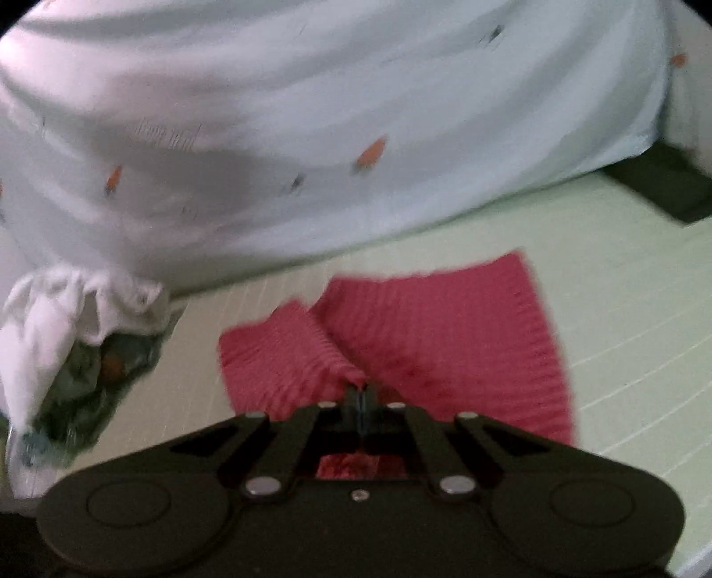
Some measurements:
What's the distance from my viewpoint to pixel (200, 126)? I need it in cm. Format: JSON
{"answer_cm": 39.7}
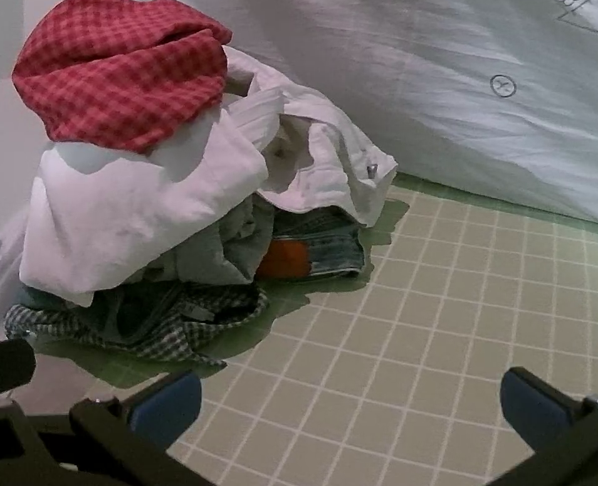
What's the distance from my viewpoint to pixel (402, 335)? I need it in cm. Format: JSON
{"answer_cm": 41.9}
